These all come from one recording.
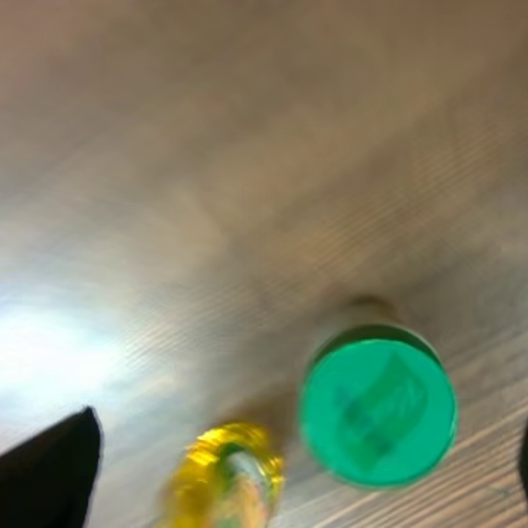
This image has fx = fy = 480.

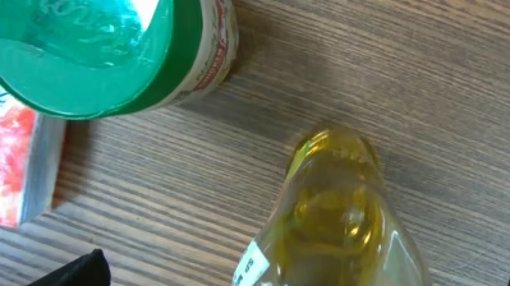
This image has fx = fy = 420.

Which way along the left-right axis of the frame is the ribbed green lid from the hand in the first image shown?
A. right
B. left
A
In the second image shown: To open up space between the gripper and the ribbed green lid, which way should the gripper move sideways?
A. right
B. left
A
